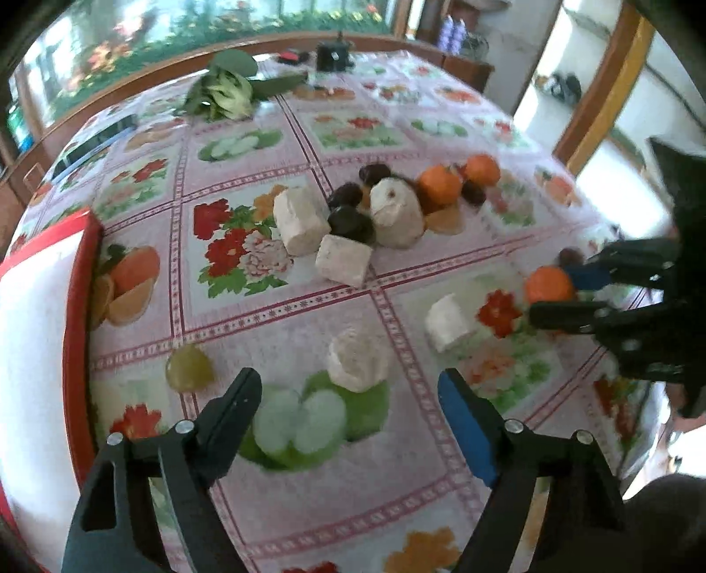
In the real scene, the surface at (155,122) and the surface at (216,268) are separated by 313 mm, point to point.
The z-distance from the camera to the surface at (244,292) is 150 mm.
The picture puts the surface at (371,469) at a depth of 113 mm.
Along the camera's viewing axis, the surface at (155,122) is 247 mm out.
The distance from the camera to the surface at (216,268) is 154 mm.
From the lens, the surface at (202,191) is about 184 mm away.
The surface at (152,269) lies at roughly 149 mm from the camera.
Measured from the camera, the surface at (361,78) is 347 mm away.
